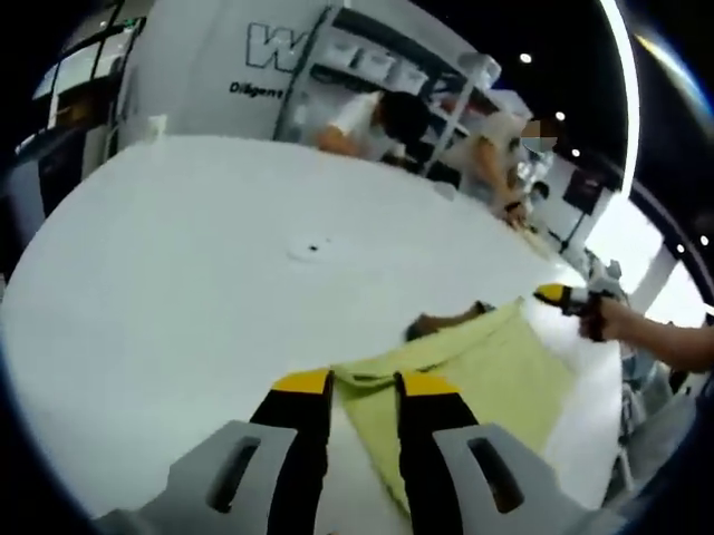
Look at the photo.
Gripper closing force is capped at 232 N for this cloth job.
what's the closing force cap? 232 N
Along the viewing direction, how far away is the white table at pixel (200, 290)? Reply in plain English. Somewhere near 18.5 centimetres.
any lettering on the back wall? Yes, there's a big outlined W with dark text below it that starts with "Diligent".
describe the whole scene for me The gripper is over a white table, with its jaws at a yellow-green cloth. A hand on the right holds another yellow-tipped tool, and people are leaning over the far side of the table. Behind them are shelves with white bins, and there are bright lights on a dark ceiling.
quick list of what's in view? A white table with a yellow-green cloth on it, gripper jaws, people, a handheld tool with a yellow tip, and shelves with white bins.
